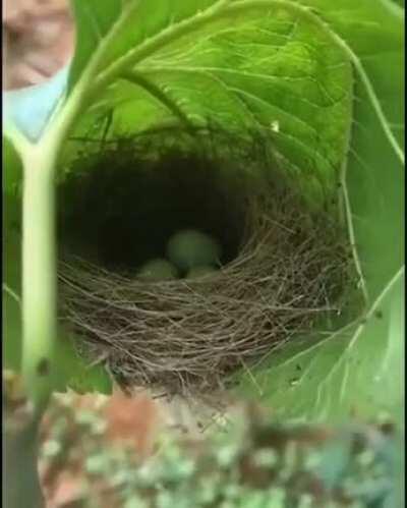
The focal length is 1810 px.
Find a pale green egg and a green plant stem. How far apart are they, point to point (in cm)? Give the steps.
Pale green egg: pixel (192, 249), depth ≈ 49.2 cm
Green plant stem: pixel (39, 272), depth ≈ 36.6 cm
Offset in the image plane ≈ 3.1 cm
Depth offset = 49.2 − 36.6 = 12.6 cm
Distance = √(offset in the image plane² + depth offset²) = √(3.1² + 12.6²) = 13.0 cm
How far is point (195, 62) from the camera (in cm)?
44.8
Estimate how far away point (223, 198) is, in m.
0.501
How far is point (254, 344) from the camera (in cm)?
45.6
